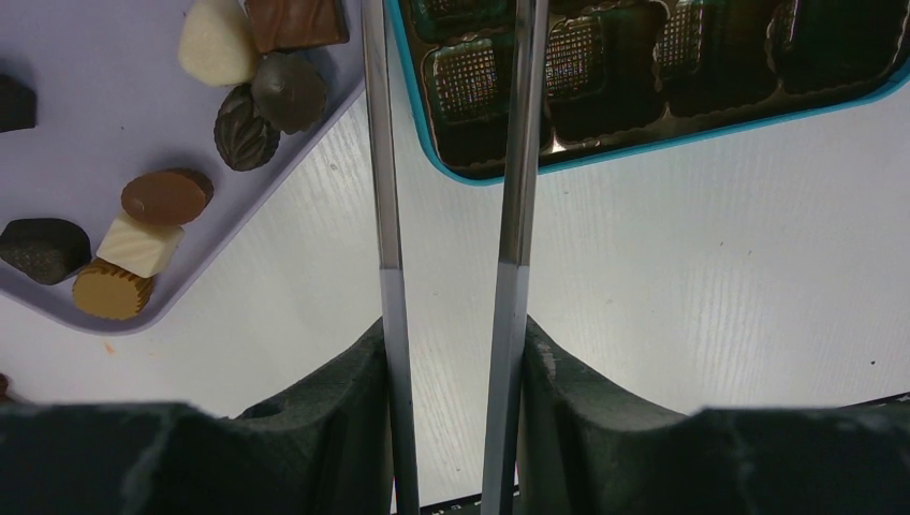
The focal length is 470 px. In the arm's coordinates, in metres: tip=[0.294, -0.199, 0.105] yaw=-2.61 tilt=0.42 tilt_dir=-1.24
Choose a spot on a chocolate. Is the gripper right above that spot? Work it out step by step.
Chocolate: pixel (289, 86)
Spot straight below the gripper: (440, 210)
Gap right in the image ~ -0.058 m
Gap up in the image ~ 0.063 m
Image right, in the arm's axes = (cos(yaw), sin(yaw)) = (cos(-2.61), sin(-2.61)) = (-0.862, -0.507)
Image up, in the arm's axes = (-sin(yaw), cos(yaw)) = (0.507, -0.862)
Move = gap right * image right + gap up * image up = -0.058 * (-0.862, -0.507) + 0.063 * (0.507, -0.862) = (0.082, -0.025) m
Target = tip + move = (0.294, -0.199) + (0.082, -0.025) = (0.376, -0.224) m
Length of the move = sqrt(0.082**2 + (-0.025)**2) = 0.086 m
Lined up (within 0.02 m)? 0.086 >= 0.02, so no
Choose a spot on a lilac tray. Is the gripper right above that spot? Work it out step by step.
Lilac tray: pixel (128, 112)
Spot straight below the gripper: (440, 210)
Gap right in the image ~ -0.131 m
Gap up in the image ~ 0.053 m
Image right, in the arm's axes = (cos(yaw), sin(yaw)) = (cos(-2.61), sin(-2.61)) = (-0.862, -0.507)
Image up, in the arm's axes = (-sin(yaw), cos(yaw)) = (0.507, -0.862)
Move = gap right * image right + gap up * image up = -0.131 * (-0.862, -0.507) + 0.053 * (0.507, -0.862) = (0.140, 0.021) m
Target = tip + move = (0.294, -0.199) + (0.140, 0.021) = (0.434, -0.178) m
Length of the move = sqrt(0.140**2 + 0.021**2) = 0.142 m
Lined up (within 0.02 m)? 0.142 >= 0.02, so no
